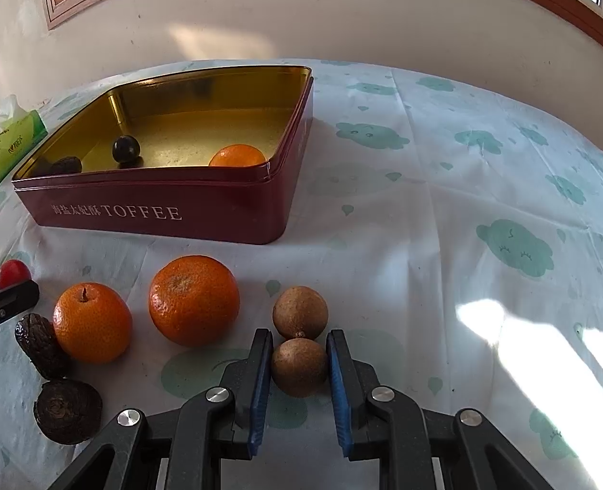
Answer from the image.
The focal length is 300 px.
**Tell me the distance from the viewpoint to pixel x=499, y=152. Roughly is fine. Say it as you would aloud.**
Two hundred forty-two millimetres

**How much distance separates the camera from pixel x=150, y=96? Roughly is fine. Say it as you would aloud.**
Two hundred seventy millimetres

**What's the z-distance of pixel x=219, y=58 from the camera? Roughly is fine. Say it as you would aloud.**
Five hundred forty millimetres

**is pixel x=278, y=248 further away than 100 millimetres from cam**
Yes

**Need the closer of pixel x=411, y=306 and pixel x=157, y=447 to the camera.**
Pixel x=157, y=447

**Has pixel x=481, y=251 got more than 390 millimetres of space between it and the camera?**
No

